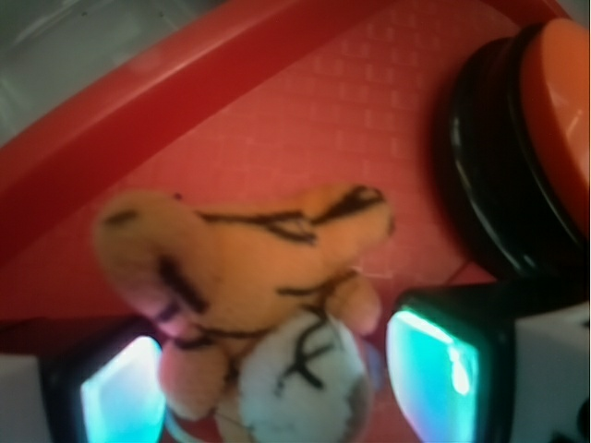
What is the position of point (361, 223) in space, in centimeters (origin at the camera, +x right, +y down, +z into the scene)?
(1.5, 0.0, 5.7)

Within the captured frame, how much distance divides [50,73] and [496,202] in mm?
210

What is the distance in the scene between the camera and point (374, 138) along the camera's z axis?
8.8cm

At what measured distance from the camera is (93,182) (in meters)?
0.074

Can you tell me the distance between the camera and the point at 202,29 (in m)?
0.072

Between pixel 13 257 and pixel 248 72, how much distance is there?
7.8 cm

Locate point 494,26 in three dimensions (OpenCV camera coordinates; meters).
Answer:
(0.079, -0.074, 0.102)

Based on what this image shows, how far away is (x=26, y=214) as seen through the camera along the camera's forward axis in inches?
2.66

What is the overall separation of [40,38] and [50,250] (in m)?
0.160

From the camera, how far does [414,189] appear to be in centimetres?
8.5

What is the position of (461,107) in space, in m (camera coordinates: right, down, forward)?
(0.048, -0.031, 0.078)

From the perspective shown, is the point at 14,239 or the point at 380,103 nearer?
the point at 14,239

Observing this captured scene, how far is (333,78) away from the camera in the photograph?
91 millimetres

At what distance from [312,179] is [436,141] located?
1.56 inches

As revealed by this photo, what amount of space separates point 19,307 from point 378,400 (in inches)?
3.64

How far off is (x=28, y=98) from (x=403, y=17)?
0.182 meters

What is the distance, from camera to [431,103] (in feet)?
0.301

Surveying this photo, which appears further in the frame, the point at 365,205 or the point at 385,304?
the point at 385,304

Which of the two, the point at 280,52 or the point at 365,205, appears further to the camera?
the point at 280,52

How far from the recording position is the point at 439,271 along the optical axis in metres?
0.081

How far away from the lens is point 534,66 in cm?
6.1
